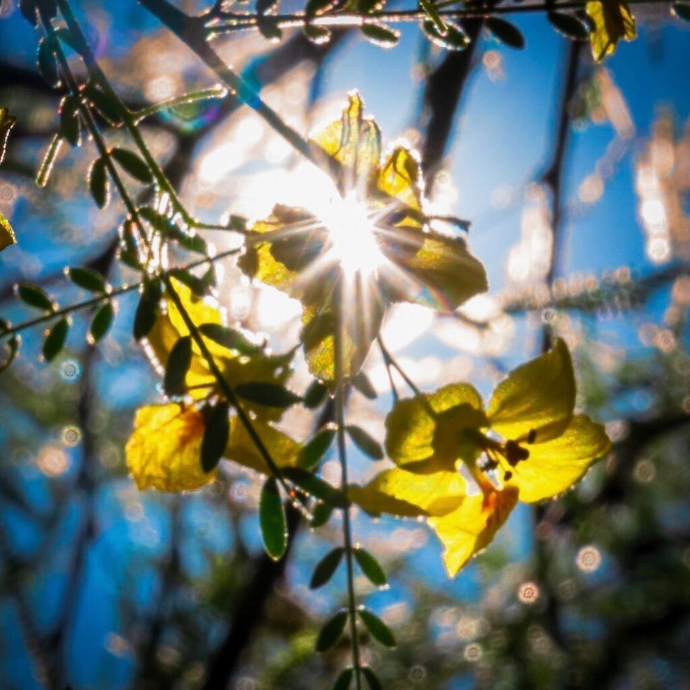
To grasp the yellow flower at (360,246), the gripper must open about 0.022 metres.
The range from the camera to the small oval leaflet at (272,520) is 0.087 metres.
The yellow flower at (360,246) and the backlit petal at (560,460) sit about 0.029 metres from each other.
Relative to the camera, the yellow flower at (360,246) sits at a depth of 0.084 metres.
